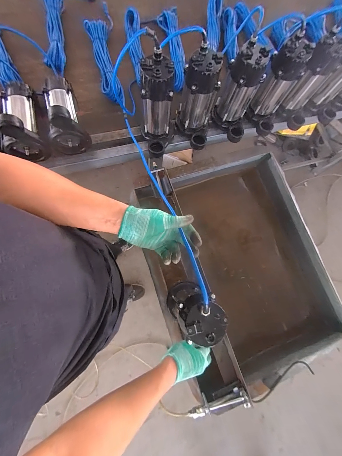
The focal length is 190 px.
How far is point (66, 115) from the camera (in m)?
0.545
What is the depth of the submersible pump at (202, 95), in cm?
60.2
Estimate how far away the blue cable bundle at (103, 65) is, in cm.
72.6
